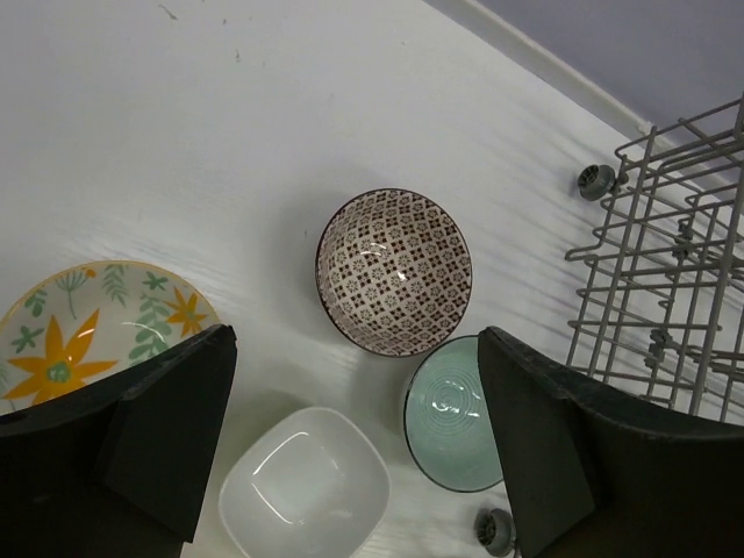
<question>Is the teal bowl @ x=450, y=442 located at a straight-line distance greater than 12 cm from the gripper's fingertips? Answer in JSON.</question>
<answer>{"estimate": true}</answer>
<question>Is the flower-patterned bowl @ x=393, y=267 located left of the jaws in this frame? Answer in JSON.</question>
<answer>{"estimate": false}</answer>
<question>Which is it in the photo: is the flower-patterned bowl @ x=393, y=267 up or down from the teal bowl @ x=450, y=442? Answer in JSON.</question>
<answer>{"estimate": "up"}</answer>
